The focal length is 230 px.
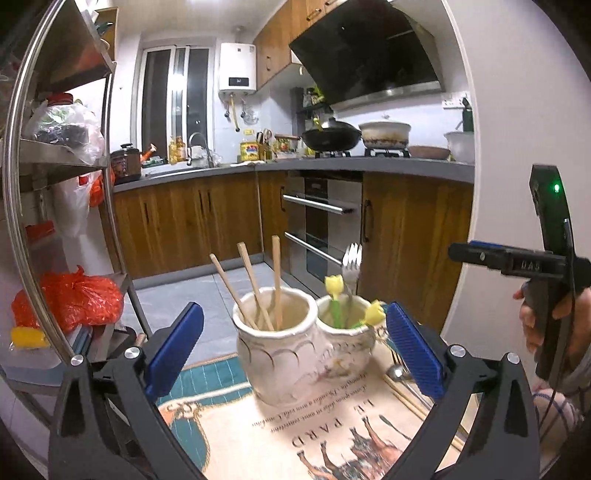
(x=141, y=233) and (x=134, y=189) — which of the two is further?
(x=141, y=233)

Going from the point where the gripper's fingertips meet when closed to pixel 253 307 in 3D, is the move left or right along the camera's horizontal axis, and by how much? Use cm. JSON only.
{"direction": "left", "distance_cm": 4.3}

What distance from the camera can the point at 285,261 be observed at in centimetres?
145.5

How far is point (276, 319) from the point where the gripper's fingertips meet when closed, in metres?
0.13

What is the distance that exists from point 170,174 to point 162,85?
118.3 cm

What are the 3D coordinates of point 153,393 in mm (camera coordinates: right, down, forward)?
(-48, 52, 54)

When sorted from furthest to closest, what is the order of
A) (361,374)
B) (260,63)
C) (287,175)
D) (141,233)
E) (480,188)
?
(260,63)
(141,233)
(287,175)
(480,188)
(361,374)

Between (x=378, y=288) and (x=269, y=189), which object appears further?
(x=269, y=189)

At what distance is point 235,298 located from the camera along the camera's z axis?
21.8 cm

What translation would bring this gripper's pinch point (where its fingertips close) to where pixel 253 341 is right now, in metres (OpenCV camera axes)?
(-0.036, 0.054, 0.057)

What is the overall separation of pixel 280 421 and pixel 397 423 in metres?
0.14

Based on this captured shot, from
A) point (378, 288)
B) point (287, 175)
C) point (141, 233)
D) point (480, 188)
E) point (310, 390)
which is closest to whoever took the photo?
point (310, 390)

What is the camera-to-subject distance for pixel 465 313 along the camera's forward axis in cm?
36.2

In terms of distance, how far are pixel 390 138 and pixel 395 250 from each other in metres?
0.49

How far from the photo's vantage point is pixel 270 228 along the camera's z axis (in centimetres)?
156.7

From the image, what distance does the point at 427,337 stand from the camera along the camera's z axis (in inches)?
2.99

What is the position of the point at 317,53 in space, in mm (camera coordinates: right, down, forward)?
(152, -1188, 1056)

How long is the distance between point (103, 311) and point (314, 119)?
1.12 meters

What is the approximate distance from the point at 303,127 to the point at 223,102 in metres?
0.80

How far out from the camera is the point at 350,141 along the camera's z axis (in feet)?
3.71

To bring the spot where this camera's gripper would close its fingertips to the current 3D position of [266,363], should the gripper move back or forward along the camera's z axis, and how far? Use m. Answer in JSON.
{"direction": "forward", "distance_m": 0.057}

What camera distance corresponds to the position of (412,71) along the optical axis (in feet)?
2.49

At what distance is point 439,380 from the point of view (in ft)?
0.18

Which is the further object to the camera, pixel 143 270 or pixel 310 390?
pixel 143 270

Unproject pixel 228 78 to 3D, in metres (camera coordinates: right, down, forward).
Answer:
(-0.578, -1.454, 1.567)

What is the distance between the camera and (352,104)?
1.27 metres

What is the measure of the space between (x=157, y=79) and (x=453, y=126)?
2418 mm
